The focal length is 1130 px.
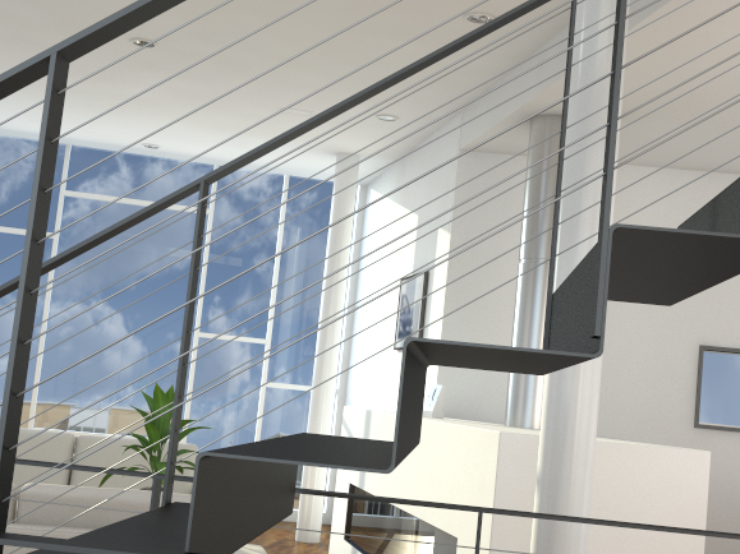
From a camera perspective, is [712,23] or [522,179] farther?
[522,179]

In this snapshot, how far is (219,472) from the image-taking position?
1551 millimetres

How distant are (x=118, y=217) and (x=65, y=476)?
2.42 m

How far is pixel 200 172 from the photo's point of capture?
7965mm

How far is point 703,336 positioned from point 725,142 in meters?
1.05

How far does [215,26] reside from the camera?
482 cm

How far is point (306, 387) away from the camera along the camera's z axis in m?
7.97

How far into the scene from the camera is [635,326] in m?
5.60

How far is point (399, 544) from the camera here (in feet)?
15.8

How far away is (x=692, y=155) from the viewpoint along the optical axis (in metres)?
5.35

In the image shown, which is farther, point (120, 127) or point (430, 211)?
point (120, 127)

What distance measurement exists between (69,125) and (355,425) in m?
2.79

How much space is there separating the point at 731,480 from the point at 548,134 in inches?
78.2

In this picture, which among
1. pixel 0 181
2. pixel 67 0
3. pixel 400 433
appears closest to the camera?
pixel 400 433

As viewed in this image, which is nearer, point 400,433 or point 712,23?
point 400,433

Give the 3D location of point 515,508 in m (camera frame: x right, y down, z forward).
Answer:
(0.47, 0.74, 3.63)

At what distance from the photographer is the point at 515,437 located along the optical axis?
3.65 meters

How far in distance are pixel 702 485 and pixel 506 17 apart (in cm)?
206

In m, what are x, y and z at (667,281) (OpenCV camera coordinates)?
(0.50, 0.01, 1.90)

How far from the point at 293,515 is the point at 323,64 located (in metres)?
3.73

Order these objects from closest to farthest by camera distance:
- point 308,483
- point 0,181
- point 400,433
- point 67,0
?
point 400,433 < point 67,0 < point 308,483 < point 0,181

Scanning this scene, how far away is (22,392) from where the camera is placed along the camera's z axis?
147cm

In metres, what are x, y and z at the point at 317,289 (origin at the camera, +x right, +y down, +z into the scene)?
(-0.37, 0.09, 8.07)
